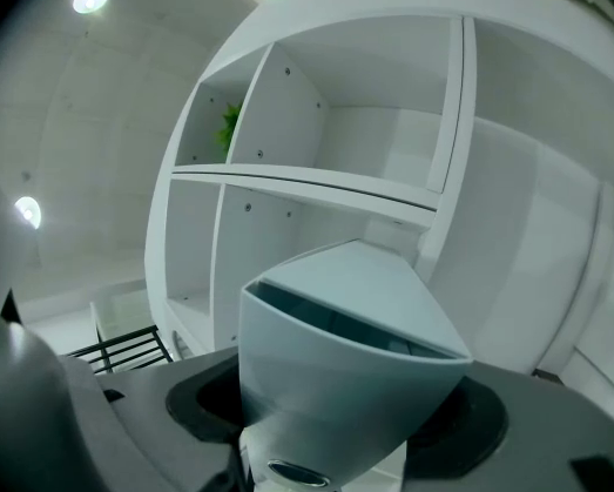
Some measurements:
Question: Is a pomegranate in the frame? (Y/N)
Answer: N.

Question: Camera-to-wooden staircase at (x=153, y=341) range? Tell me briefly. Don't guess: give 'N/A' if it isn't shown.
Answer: N/A

